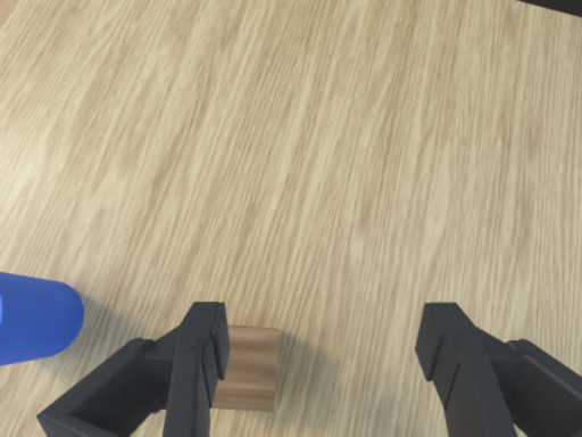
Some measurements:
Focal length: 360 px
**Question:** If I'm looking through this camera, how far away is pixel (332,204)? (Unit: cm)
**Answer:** I'd estimate 22.6 cm.

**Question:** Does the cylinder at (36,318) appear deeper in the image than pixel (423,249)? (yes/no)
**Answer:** no

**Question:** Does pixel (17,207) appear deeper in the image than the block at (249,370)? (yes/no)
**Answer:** yes

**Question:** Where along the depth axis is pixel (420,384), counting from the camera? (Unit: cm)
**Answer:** About 20.1 cm.

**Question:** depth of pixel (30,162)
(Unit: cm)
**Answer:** The depth is 22.3 cm.

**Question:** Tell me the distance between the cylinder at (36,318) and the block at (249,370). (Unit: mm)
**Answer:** Straight line: 98 mm.

